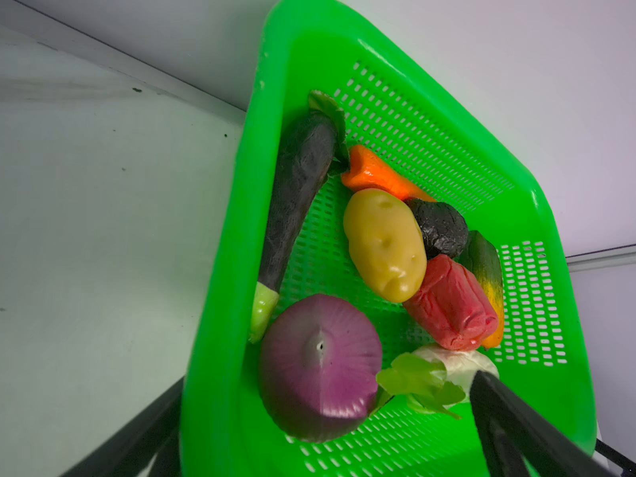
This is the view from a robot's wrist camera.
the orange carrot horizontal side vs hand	right
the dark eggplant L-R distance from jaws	1 inch to the left
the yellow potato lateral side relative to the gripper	right
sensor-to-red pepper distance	9 inches
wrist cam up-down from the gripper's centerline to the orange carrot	1 inch up
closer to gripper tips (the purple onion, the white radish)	the purple onion
